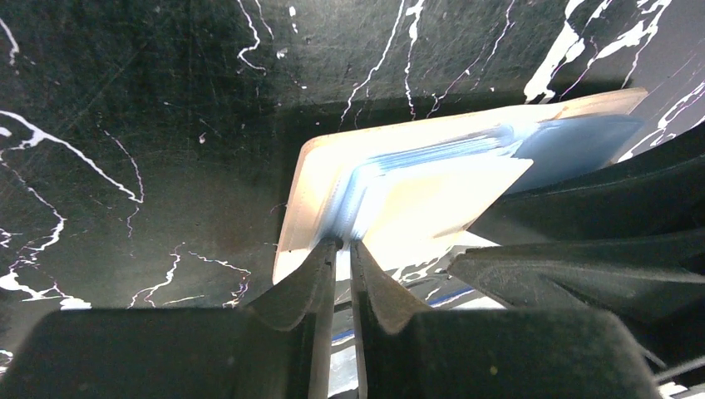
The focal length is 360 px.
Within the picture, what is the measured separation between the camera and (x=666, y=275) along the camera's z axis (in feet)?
0.366

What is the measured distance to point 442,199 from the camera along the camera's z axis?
14.0 centimetres

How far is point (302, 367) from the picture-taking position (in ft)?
0.200

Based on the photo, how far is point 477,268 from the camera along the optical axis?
0.486ft

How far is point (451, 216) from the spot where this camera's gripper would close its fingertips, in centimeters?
5.0

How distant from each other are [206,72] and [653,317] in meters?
0.167

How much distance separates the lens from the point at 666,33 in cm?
13.2

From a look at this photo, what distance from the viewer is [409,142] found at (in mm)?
109

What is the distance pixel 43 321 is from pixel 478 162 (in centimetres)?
12.3

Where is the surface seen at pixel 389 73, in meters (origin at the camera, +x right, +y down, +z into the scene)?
(0.011, -0.034, 0.095)

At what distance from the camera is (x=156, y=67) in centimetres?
7.0

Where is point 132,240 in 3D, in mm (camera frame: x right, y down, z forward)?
(-65, 11, 109)

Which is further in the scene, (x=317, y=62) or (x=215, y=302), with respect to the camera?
(x=215, y=302)

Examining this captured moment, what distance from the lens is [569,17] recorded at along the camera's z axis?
0.105m

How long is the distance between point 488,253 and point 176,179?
0.388 feet

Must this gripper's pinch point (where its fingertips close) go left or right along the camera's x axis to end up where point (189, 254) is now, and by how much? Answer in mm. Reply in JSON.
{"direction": "left", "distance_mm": 53}

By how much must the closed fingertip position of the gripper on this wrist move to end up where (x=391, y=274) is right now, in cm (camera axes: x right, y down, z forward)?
(3.3, 3.0, 9.2)

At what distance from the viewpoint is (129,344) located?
0.102 ft

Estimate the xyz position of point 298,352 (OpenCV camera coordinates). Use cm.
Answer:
(-0.7, 2.3, 5.4)

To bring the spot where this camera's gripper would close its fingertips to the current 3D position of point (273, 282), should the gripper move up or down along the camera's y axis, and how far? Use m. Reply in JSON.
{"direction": "down", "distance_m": 0.020}

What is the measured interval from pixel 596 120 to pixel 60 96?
0.180 meters

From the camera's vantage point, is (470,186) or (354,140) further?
(470,186)

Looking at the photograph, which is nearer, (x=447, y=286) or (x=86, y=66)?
(x=86, y=66)

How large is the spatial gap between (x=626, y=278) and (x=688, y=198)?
47 millimetres

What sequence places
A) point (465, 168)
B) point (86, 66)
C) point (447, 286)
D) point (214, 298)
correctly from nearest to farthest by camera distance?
point (86, 66), point (465, 168), point (214, 298), point (447, 286)

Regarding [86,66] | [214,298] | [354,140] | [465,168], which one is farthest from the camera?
[214,298]

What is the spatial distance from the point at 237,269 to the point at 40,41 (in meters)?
0.106
